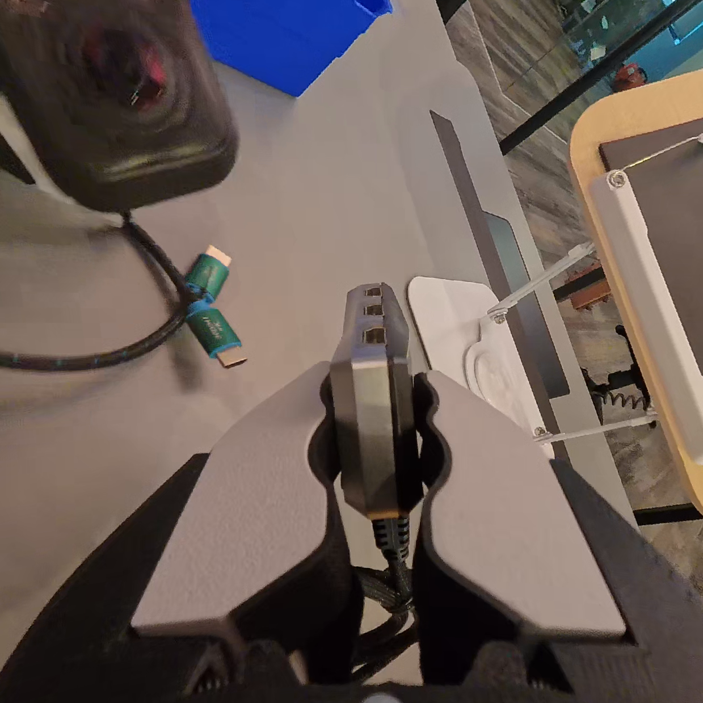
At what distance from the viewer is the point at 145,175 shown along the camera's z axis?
11.0cm

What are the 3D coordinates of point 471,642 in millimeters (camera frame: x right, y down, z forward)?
(19, 45, 64)

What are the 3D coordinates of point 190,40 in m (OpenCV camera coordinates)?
(-0.034, -0.066, 0.113)

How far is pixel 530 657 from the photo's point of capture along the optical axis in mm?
56

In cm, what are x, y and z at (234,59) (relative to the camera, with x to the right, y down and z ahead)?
(-8.3, -21.0, 37.9)

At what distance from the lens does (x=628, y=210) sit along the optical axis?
31.6 centimetres

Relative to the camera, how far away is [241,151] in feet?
1.180

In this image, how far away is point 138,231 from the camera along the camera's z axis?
27.1 centimetres

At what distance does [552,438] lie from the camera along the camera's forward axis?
423mm

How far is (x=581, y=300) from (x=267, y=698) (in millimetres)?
2963

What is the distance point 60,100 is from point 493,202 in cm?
61.0

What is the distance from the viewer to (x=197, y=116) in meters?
0.113

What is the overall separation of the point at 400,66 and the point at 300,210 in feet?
1.105

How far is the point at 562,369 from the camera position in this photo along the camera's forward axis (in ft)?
1.950

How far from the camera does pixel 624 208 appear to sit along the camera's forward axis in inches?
12.43
